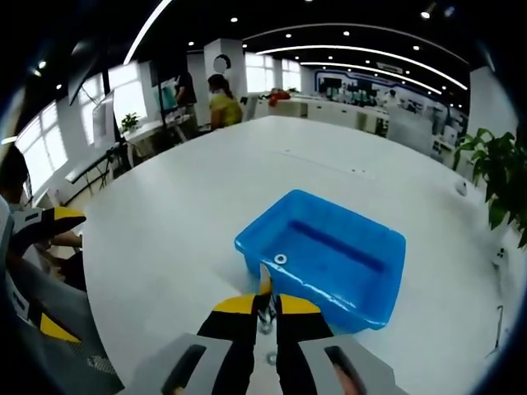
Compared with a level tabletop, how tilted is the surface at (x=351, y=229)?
~82°
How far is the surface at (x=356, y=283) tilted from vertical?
~89°
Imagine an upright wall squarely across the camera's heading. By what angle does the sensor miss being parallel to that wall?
~35°
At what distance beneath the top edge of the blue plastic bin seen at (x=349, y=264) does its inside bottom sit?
~5.1 cm
